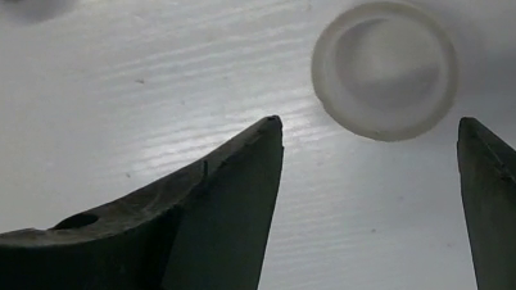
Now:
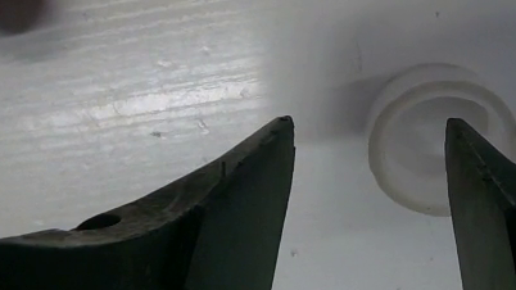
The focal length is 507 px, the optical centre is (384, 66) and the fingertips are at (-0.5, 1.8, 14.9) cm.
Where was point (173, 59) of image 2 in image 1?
[148, 12]
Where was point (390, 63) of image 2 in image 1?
[336, 0]
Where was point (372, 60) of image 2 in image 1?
out of view
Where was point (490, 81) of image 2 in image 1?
[434, 9]
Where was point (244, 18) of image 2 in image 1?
out of view
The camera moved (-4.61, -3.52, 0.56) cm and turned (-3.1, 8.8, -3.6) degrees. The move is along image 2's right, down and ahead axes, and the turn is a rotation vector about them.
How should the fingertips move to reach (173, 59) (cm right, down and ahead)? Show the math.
Same point in image 1: (148, 12)
Lens distortion: small
Corrected for the turn = (148, 12) rotated by (3.1, -8.8, 3.6) degrees = (48, -41)
Disparity in x = 48 - 173 = -125 px
Pixels from centre = 48 - 384 = -336 px
Depth = (focal length * move right - pixels from centre * move ahead) / disparity = (507 * (-4.61) - (-336) * 0.56) / (-125) = (-2337.27 - (-188.16)) / (-125) = -2149.11 / (-125) = 17.2 cm
Right of the camera = (x - centre x) * depth / focal length = (173 - 384) * 17.2 / 507 = -7.2 cm
Down from the camera = (y - centre y) * depth / focal length = (59 - 66) * 17.2 / 507 = -0.2 cm
From the fingertips = (right, down, depth) - fingertips = (-7.2, -0.2, 17.2) - (-0.5, 1.8, 14.9) = (-6.7, -2.0, 2.3) cm
Between the fingers? no
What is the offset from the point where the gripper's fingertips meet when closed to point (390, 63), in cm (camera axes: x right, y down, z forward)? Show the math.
Same point in image 1: (336, 0)
Lens distortion: small
Corrected for the turn = (336, 0) rotated by (3.1, -8.8, 3.6) degrees = (260, -36)
Disparity in x = 260 - 390 = -130 px
Pixels from centre = 260 - 384 = -124 px
Depth = (focal length * move right - pixels from centre * move ahead) / disparity = (507 * (-4.61) - (-124) * 0.56) / (-130) = (-2337.27 - (-69.44)) / (-130) = -2267.83 / (-130) = 17.4 cm
Right of the camera = (x - centre x) * depth / focal length = (390 - 384) * 17.4 / 507 = 0.2 cm
Down from the camera = (y - centre y) * depth / focal length = (63 - 66) * 17.4 / 507 = -0.1 cm
From the fingertips = (right, down, depth) - fingertips = (0.2, -0.1, 17.4) - (-0.5, 1.8, 14.9) = (0.7, -1.9, 2.5) cm
Between the fingers? no
